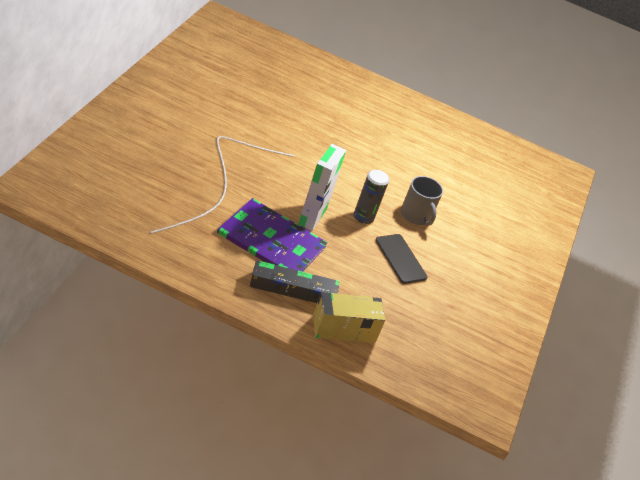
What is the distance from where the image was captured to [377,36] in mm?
4108

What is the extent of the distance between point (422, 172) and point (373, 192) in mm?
317

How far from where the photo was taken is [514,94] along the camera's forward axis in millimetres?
4037

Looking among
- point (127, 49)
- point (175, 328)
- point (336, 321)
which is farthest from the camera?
point (175, 328)

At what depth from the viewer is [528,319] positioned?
2156 millimetres

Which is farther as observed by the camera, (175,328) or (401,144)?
(175,328)

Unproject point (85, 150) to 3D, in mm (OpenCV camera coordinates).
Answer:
(-549, -209, 2204)

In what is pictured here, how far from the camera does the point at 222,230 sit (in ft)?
6.899

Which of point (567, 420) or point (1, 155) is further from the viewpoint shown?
point (567, 420)

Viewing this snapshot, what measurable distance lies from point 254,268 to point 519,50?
106.62 inches

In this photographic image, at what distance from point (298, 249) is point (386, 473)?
75.0 cm

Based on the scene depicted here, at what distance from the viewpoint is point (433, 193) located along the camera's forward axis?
2.314 metres

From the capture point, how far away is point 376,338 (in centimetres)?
197.9

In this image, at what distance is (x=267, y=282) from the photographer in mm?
2004

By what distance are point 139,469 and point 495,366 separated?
93.3 centimetres

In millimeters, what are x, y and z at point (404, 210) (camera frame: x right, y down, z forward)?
(206, -72, 2300)

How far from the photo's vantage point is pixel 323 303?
1931 millimetres

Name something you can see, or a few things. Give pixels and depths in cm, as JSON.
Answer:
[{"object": "box", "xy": [322, 186], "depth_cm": 210.3}]
